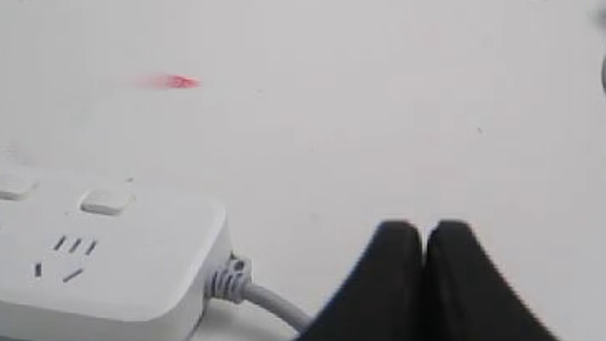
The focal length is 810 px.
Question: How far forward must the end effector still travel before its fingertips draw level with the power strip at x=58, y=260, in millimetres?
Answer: Approx. 161 mm.

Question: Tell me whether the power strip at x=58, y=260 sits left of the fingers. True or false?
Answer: True.

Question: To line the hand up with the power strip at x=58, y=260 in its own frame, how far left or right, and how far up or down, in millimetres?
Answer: Left 129 mm, down 89 mm.

